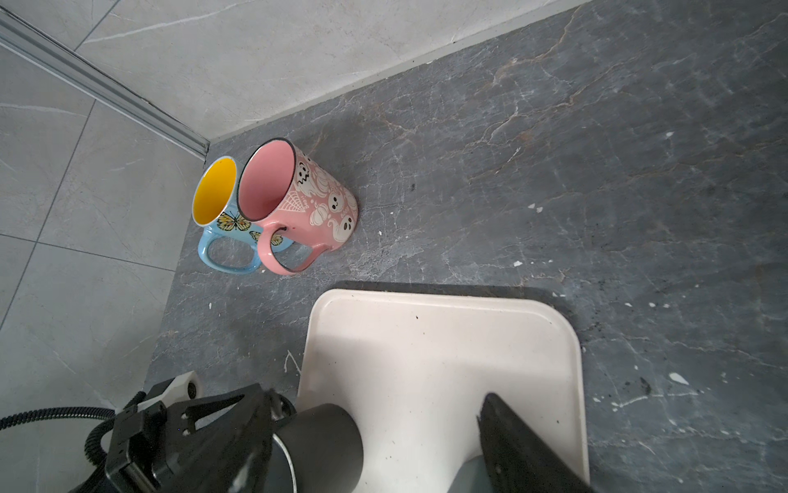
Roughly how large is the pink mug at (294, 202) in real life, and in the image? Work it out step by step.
Actual span ≈ 10.1 cm
Edge pixels: (257, 248), (322, 169)
Apparent span = sqrt((322 - 257)^2 + (248 - 169)^2) = 102 px
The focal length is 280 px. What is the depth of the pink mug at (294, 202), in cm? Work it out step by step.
Distance = focal length * actual span / apparent span = 280 * 10.1 / 102 = 27.7 cm
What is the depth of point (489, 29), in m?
0.345
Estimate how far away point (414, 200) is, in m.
0.327
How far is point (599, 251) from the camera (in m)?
0.229
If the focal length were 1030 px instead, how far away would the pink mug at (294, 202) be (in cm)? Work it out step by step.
Distance = focal length * actual span / apparent span = 1030 * 10.1 / 102 = 102.0 cm
